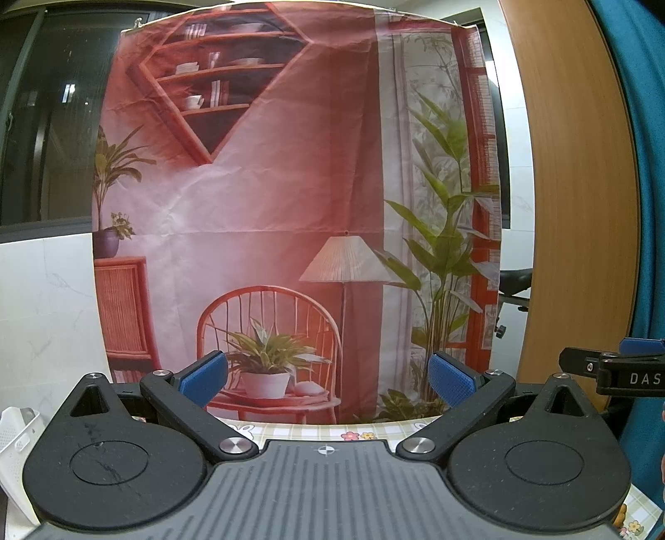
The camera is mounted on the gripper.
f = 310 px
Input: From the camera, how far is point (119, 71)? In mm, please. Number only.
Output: 659
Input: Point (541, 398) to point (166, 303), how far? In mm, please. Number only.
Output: 874
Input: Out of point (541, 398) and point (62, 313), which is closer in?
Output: point (541, 398)
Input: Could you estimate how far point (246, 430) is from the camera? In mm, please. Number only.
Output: 662
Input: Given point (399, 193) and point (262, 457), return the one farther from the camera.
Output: point (399, 193)
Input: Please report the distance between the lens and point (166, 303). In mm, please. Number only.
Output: 781
